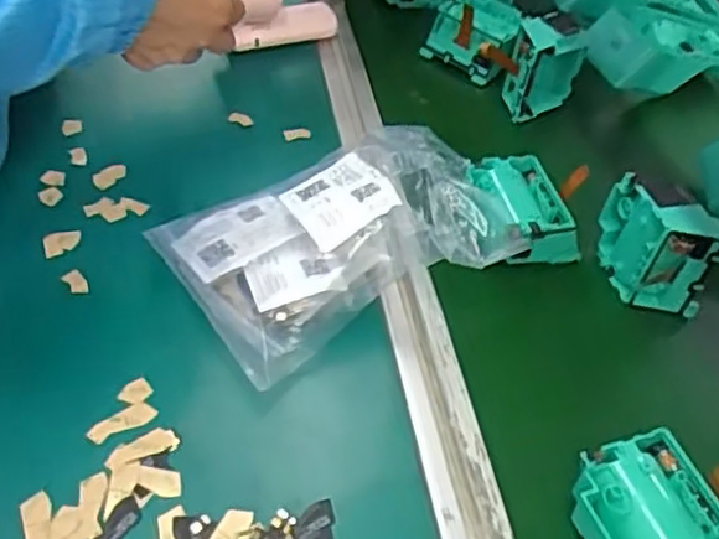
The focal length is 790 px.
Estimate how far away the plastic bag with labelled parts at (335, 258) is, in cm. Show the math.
Opposite edges: (200, 312), (472, 164)
True size ≈ 20.2 cm
Apparent size = √((472 − 200)² + (312 − 164)²) = 310 px
Depth = focal length × true size / apparent size = 790 × 20.2 / 310 = 51.5 cm
